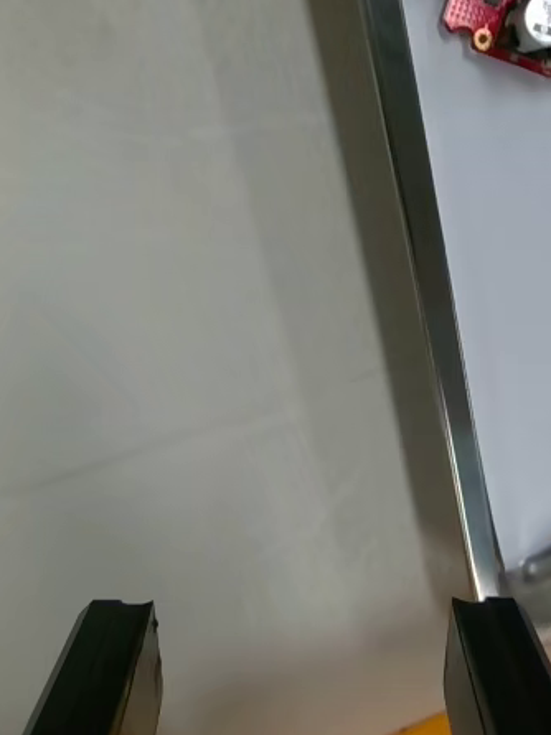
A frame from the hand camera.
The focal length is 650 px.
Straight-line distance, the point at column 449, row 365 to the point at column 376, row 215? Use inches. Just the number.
2.2
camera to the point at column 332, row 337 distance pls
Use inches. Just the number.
9.2
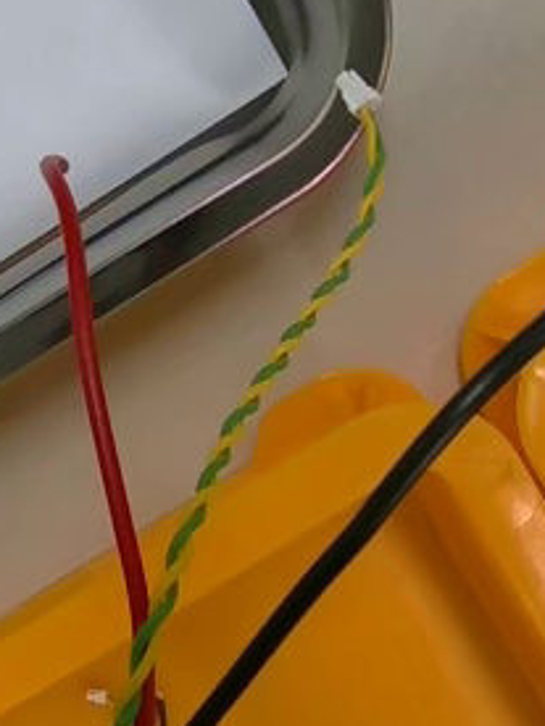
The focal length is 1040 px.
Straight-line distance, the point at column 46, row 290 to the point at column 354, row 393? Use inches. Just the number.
3.4
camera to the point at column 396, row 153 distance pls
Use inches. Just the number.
10.9
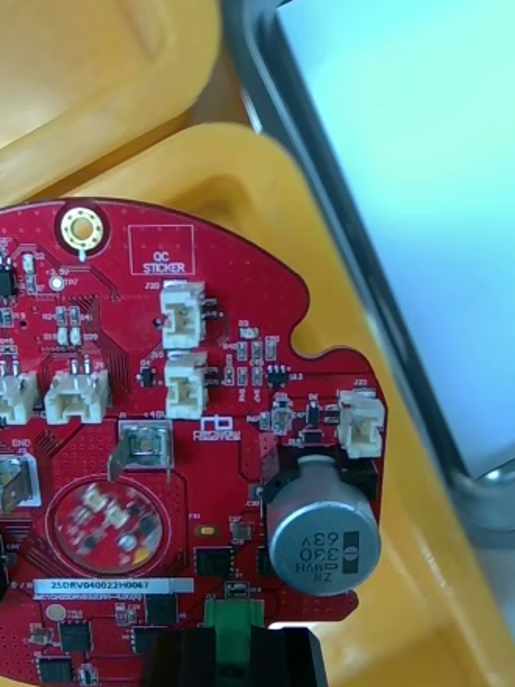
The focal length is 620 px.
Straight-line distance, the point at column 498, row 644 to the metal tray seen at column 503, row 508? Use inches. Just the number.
2.4
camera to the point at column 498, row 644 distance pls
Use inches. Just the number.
8.6
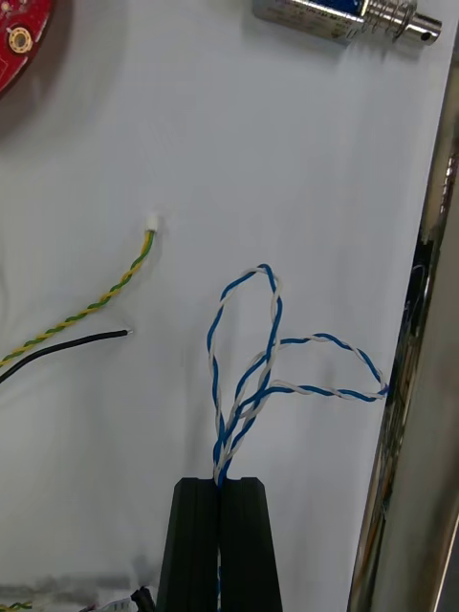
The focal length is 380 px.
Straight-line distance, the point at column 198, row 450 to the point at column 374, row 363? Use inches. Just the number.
2.8
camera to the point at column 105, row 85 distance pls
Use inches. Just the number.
4.3
